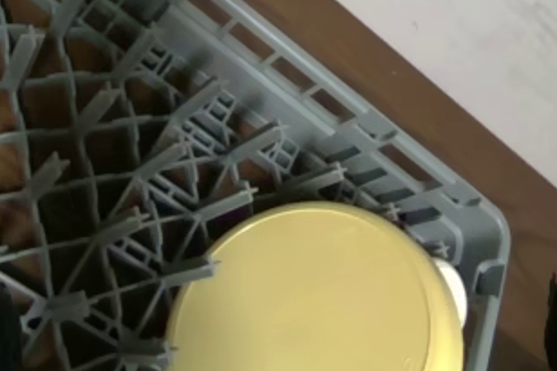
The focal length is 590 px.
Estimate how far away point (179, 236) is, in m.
0.425
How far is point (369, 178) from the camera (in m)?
0.494
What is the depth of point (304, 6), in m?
0.582
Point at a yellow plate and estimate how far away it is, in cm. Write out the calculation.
Position in the image: (317, 341)
Opposite edges: (172, 313), (454, 313)
Span in pixels = 454 - 172 = 282 px
Real span ≈ 17.0 cm
Distance = focal length · real span / span in pixels = 590 · 17.0 / 282 = 35.6 cm
